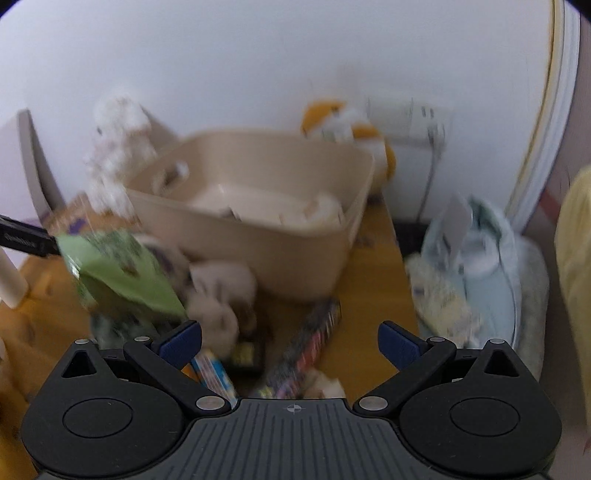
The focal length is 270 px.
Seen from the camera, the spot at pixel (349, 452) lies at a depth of forty-one millimetres.
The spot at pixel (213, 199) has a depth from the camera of four hundred thirty millimetres.
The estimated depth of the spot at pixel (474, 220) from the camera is three hundred ninety-six millimetres.
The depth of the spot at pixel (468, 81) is three hundred twenty-six millimetres.
